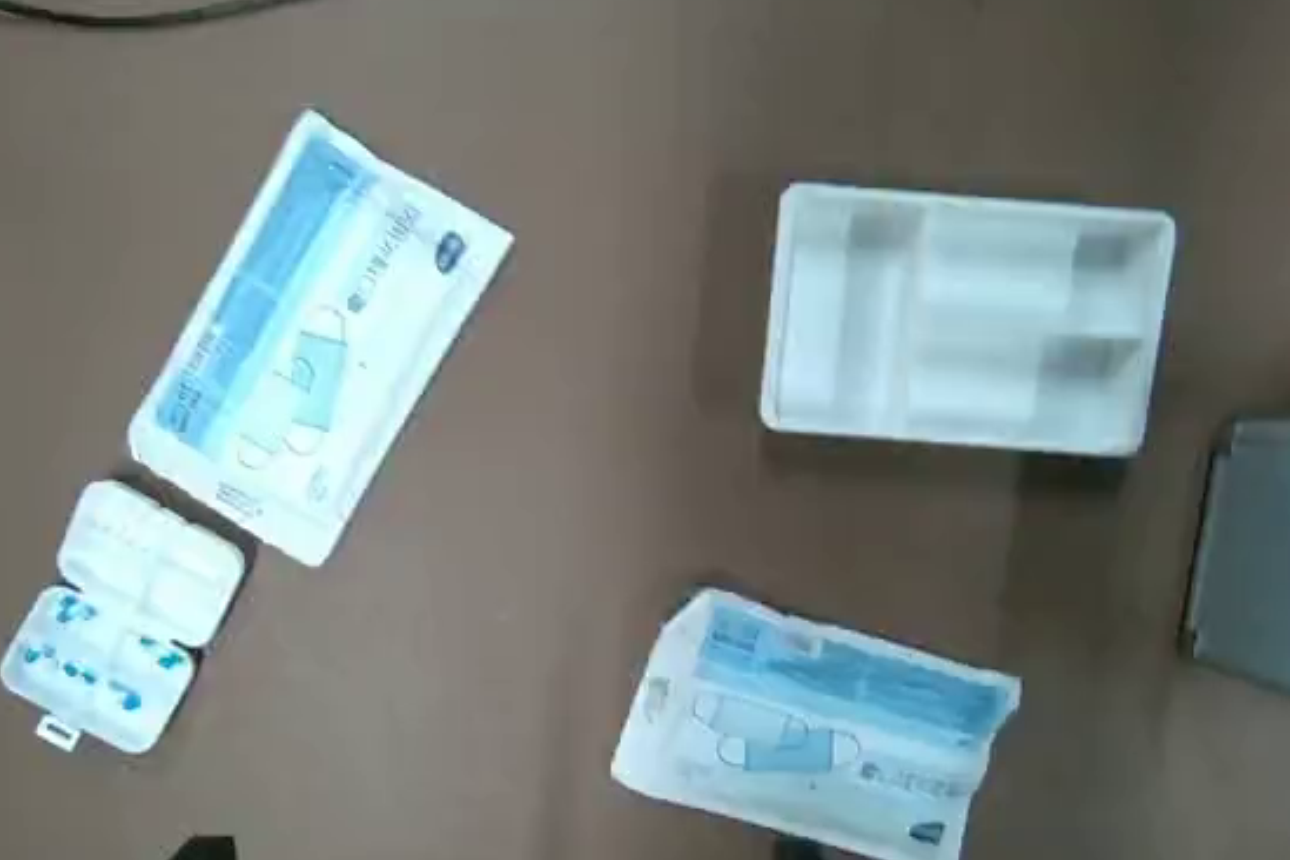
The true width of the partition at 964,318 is 5.8 in.
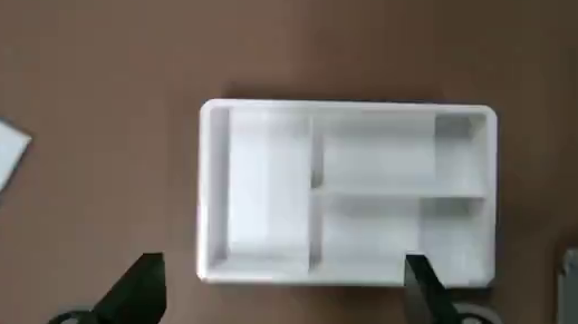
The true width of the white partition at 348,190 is 5.7 in.
